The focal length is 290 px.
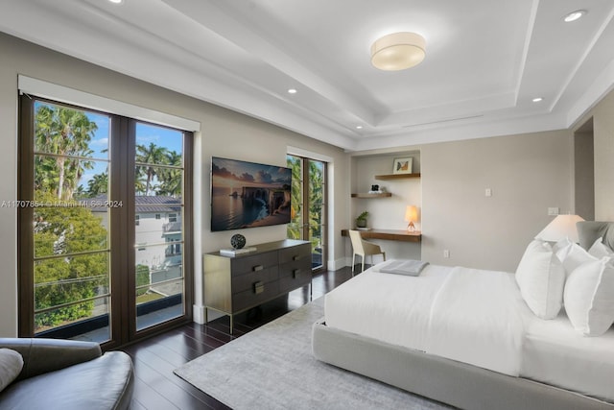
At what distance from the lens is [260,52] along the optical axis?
2486mm

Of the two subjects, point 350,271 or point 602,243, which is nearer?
point 602,243

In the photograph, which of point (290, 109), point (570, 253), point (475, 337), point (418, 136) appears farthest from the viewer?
point (418, 136)

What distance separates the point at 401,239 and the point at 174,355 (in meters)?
3.96

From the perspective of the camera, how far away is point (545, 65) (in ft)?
8.78

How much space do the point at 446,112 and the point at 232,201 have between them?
11.0 feet

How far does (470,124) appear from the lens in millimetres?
4695

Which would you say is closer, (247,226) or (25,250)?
(25,250)

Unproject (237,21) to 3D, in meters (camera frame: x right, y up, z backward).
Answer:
(-0.53, 1.39, -2.24)

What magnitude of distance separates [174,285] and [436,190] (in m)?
4.24

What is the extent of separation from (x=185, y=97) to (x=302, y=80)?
1233 millimetres

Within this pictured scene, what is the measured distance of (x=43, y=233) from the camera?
2.22 meters

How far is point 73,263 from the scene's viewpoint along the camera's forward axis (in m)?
2.38

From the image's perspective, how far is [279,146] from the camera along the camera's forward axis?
4301 mm

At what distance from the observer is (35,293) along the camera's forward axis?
2.18 meters

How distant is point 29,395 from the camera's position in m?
1.27

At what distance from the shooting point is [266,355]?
2471 mm

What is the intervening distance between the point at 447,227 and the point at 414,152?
1536 millimetres

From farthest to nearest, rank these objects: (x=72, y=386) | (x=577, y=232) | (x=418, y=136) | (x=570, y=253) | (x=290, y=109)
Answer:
1. (x=418, y=136)
2. (x=290, y=109)
3. (x=577, y=232)
4. (x=570, y=253)
5. (x=72, y=386)

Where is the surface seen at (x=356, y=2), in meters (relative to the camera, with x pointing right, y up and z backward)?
(0.35, 1.44, -2.10)

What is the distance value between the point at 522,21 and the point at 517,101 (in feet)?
5.42

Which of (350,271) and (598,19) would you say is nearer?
(598,19)

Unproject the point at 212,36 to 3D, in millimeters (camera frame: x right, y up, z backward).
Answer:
(-742, 1319, -2314)
